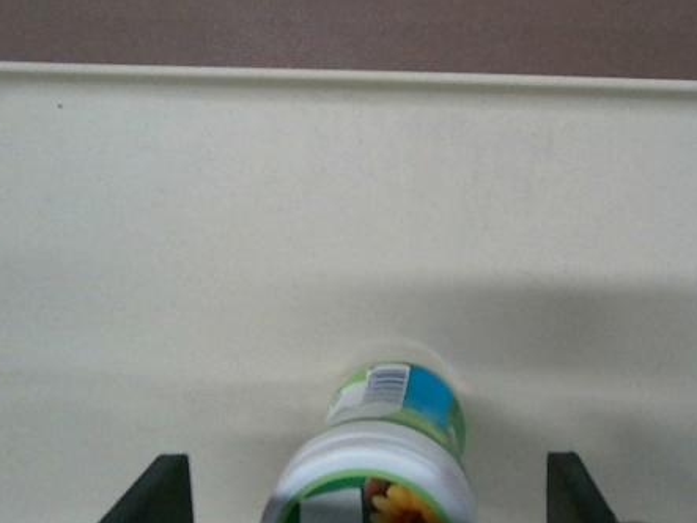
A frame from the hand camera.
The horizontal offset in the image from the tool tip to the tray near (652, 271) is 9.7 centimetres to the right.
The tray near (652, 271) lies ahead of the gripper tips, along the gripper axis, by 7.0 centimetres.
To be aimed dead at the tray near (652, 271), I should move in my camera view up.
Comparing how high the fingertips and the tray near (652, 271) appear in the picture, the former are lower.
